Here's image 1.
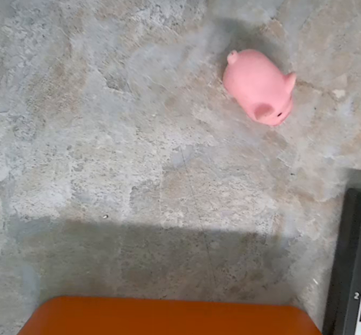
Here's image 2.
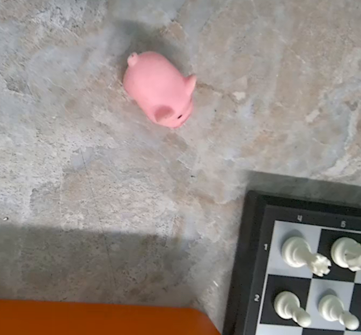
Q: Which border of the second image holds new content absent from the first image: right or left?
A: right
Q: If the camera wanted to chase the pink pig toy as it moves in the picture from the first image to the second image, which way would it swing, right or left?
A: left
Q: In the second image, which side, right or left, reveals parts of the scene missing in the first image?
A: right
